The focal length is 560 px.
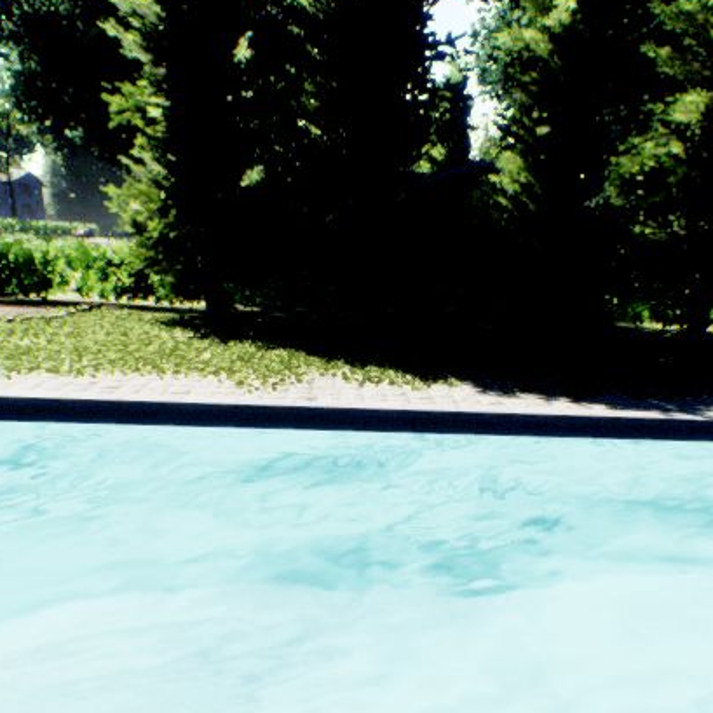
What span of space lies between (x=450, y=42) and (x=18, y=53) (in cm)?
2633

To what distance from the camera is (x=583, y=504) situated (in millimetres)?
8845

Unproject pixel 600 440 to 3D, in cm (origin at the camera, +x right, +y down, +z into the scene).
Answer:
(390, 137, 863)

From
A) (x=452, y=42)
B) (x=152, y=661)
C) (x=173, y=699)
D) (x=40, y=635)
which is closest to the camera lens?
(x=173, y=699)

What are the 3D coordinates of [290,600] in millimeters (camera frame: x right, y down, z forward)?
(-971, 3624, 7875)

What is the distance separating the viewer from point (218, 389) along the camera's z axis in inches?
360

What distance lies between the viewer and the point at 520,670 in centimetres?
637

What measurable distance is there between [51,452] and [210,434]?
2.36m

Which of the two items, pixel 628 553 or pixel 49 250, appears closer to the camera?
pixel 628 553

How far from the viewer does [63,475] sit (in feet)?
27.8

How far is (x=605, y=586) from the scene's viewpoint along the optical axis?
800cm

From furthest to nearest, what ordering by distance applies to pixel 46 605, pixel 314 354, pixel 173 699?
pixel 314 354
pixel 46 605
pixel 173 699

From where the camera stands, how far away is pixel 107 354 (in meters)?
11.1

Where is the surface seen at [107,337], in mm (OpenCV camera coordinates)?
(-5513, -327, 12793)

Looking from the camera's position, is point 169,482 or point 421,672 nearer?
point 421,672

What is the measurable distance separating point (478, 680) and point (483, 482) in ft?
10.4

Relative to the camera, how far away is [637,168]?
1765 centimetres

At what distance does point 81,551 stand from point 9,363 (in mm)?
3688

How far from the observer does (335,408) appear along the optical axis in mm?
8350

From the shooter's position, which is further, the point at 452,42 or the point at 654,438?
the point at 452,42

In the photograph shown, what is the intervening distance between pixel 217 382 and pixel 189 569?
309 cm

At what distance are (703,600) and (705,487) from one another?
2004mm

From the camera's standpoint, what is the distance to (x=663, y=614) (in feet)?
24.0
